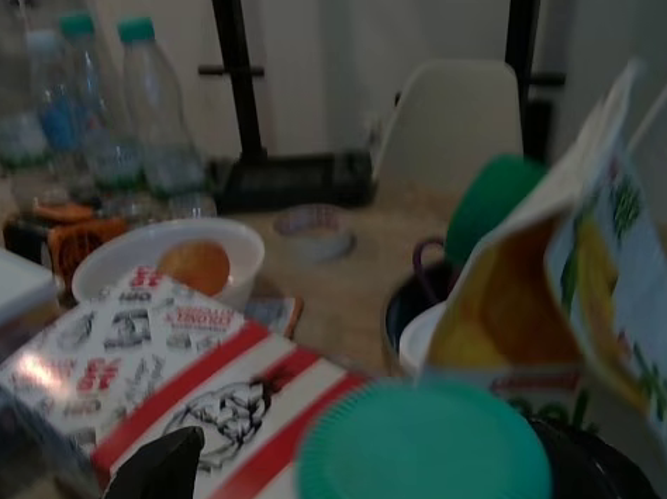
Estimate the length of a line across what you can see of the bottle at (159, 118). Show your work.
Physical size: about 4.5 cm
Opposite edges: (134, 125), (182, 113)
Apparent size = sqrt((182 - 134)^2 + (125 - 113)^2) = 49 px
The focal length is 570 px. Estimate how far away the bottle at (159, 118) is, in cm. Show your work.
Distance = focal length * physical size / apparent size = 570 * 4.5 / 49 = 52.3 cm
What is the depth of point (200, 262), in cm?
47.2
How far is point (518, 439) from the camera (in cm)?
8.5
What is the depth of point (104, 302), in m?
0.33
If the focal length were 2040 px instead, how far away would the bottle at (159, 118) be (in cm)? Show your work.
Distance = focal length * physical size / apparent size = 2040 * 4.5 / 49 = 187.3 cm
